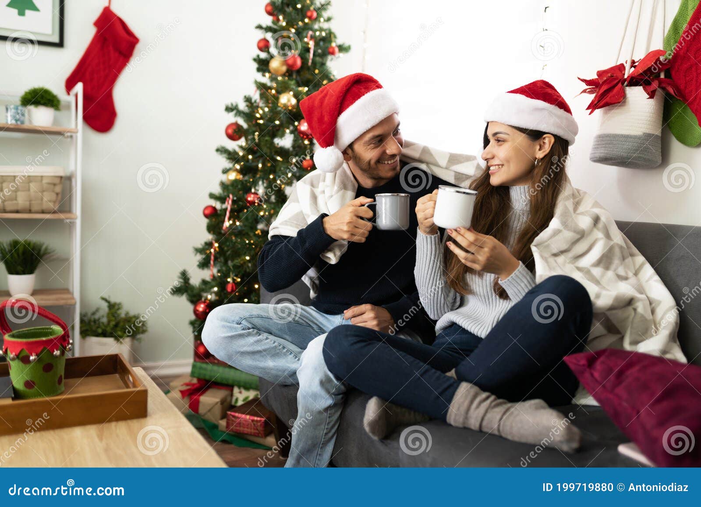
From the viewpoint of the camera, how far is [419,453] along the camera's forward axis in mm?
1177

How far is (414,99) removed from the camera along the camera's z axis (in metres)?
2.85

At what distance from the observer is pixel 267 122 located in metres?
2.50

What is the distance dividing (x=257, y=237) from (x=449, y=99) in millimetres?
1020

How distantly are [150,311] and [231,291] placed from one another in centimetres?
86

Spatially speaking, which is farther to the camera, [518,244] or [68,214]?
[68,214]

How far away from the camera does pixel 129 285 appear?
10.2 ft

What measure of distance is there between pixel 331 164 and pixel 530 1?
1.04 meters

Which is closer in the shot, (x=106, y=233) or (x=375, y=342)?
(x=375, y=342)

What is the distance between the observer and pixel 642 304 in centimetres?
138

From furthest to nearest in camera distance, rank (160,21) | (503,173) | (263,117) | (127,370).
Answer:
(160,21), (263,117), (503,173), (127,370)

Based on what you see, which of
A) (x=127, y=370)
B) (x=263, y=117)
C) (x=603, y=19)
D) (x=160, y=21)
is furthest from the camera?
(x=160, y=21)

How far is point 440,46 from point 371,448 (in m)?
1.91

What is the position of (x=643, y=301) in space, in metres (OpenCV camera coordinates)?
(0.68, 0.11, 1.39)

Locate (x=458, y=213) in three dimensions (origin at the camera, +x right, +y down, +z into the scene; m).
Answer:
(0.25, -0.09, 1.40)

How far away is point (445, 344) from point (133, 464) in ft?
2.83

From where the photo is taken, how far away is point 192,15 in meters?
3.07

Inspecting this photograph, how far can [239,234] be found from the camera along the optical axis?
2.54 metres

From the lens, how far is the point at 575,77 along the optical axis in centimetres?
204

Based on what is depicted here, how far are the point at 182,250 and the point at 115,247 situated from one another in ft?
1.09

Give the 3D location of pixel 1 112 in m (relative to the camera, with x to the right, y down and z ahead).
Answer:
(-1.59, -0.64, 2.73)

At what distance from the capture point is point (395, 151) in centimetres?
182

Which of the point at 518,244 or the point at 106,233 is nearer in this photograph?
the point at 518,244
